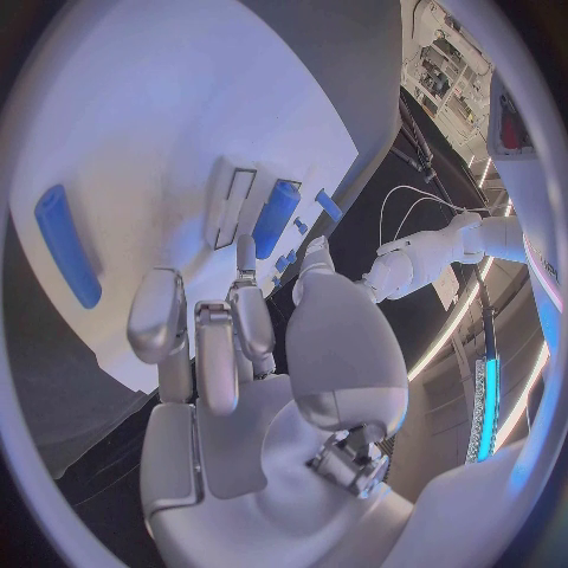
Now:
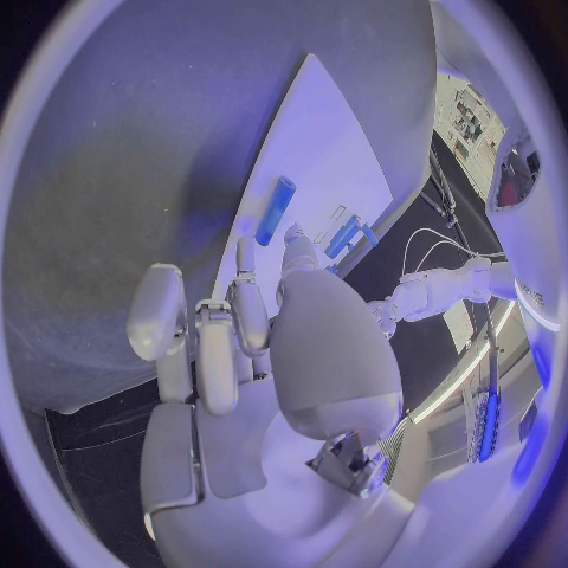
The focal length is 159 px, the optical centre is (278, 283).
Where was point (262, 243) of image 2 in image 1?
[86, 309]
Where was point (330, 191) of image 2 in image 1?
[206, 153]
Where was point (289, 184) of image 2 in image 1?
[50, 208]
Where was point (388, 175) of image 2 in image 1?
[343, 115]
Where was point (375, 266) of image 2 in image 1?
[348, 238]
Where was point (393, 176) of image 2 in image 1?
[352, 119]
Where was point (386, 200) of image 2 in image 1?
[347, 157]
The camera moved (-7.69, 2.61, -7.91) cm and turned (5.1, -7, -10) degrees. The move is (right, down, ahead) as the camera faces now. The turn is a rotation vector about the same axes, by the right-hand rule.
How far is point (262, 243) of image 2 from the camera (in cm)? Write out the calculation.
Same point in image 1: (86, 309)
Lens distortion: too large to triangulate
Estimated depth: about 13.4 cm
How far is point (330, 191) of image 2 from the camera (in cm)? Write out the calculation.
Same point in image 1: (206, 153)
Lens distortion: too large to triangulate
Estimated depth: about 15.7 cm
